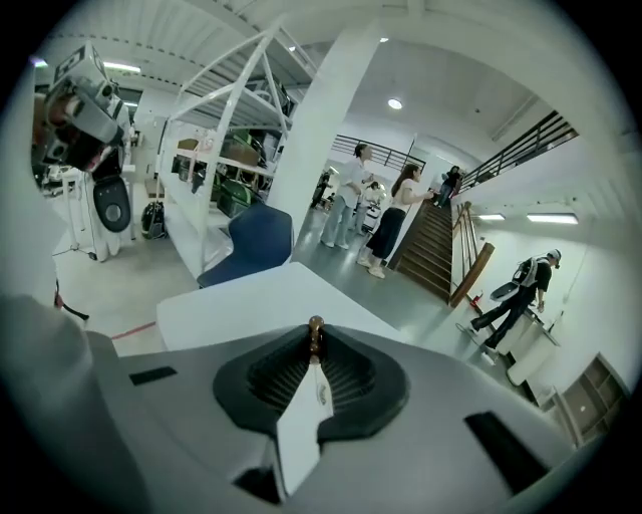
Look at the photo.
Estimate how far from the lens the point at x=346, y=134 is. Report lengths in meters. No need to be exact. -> 5.5 metres.
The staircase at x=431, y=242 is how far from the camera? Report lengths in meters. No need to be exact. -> 3.2 metres.
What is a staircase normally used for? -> It is used for walking up or down between floors.
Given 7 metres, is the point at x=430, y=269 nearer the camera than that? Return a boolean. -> True
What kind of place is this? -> A large indoor workspace with white walls
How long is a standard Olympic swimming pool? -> 50 metres
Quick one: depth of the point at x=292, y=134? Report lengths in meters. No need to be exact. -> 0.9 metres.
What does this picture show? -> A fisheye view from a robot's gripper shows a bright white indoor space with a staircase, a dark blue chair, metal shelving and several people standing or walking around.
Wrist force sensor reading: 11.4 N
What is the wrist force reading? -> 11.4 N
